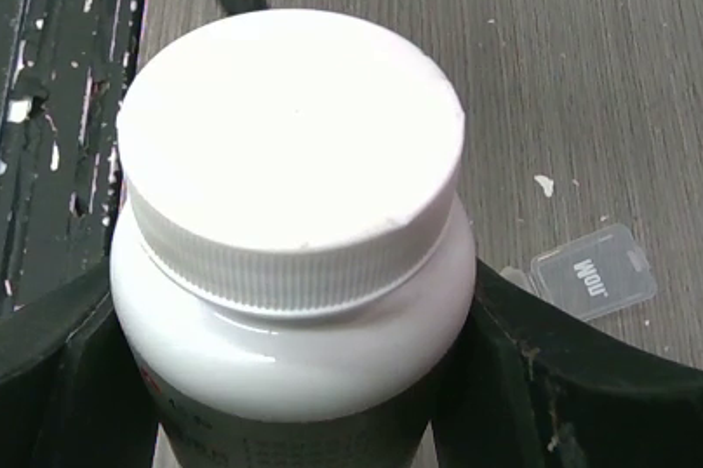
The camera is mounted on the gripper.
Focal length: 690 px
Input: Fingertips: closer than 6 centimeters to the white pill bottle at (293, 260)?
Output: No
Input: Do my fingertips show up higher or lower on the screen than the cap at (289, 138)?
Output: The fingertips are lower in the shot.
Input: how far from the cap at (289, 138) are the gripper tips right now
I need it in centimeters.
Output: It measures 7.6 centimeters.
